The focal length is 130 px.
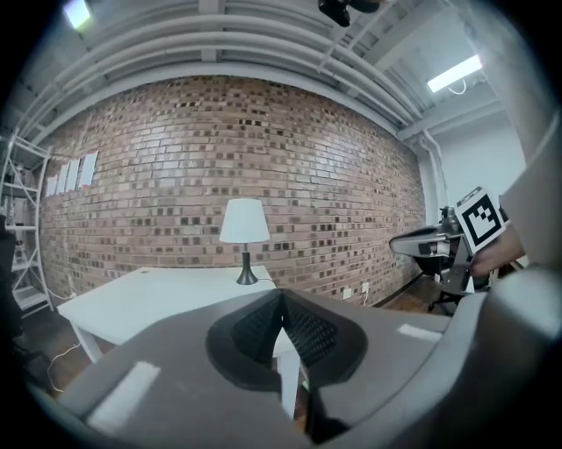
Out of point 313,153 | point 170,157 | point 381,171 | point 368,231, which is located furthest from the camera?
point 381,171

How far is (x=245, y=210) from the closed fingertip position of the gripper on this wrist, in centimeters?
43.3

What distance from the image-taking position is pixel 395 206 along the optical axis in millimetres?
1322

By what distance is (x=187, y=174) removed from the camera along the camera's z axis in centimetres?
70.4

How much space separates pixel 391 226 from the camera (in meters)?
1.277

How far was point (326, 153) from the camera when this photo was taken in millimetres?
1008

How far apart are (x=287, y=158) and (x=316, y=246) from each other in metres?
0.687

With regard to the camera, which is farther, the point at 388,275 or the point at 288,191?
the point at 388,275

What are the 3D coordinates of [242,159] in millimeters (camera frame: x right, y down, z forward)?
(-247, -431, 808)

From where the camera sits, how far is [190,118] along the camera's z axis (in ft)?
2.272

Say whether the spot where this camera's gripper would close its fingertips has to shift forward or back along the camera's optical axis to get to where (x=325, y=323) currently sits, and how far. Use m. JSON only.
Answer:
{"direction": "back", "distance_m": 0.051}

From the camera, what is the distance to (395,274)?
4.333 feet

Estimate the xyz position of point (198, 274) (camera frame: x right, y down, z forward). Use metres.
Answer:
(-0.435, 0.271, 0.613)

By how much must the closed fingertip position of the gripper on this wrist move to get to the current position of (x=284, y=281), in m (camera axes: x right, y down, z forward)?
(0.026, 0.351, 0.767)

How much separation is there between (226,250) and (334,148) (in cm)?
119.4

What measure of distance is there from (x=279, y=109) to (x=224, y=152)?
2.020 feet

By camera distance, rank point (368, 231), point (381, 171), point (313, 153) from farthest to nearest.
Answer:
point (381, 171) > point (368, 231) > point (313, 153)

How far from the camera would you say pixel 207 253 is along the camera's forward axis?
73.6cm

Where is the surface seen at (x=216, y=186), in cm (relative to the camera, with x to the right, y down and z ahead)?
(-39.5, -23.5, 76.0)

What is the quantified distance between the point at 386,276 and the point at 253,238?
1.649 metres

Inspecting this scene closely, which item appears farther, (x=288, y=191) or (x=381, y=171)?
(x=381, y=171)

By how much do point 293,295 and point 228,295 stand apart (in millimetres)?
447

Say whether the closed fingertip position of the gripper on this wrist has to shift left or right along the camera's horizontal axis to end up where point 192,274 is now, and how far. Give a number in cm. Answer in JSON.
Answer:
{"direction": "left", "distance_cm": 47.8}

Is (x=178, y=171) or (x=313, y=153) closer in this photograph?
(x=178, y=171)

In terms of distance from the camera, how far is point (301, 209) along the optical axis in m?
0.925

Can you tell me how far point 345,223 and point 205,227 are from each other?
105.0 cm

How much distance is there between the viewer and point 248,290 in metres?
0.485
